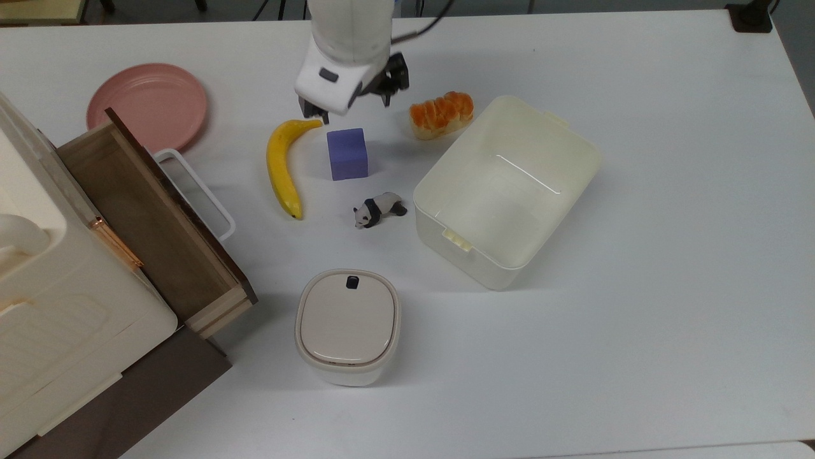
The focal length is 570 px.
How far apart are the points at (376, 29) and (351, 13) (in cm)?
4.5
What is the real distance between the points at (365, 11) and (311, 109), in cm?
25.0
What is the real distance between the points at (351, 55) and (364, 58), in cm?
1.7
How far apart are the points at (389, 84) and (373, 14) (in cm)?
25.2
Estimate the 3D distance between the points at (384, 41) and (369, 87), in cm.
9.7
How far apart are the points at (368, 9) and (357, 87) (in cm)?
11.2
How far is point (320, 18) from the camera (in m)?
0.550
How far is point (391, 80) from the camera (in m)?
0.791
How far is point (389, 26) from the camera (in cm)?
60.9
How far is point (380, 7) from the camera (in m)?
0.536
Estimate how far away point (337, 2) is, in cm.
51.7
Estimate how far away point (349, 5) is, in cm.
51.7
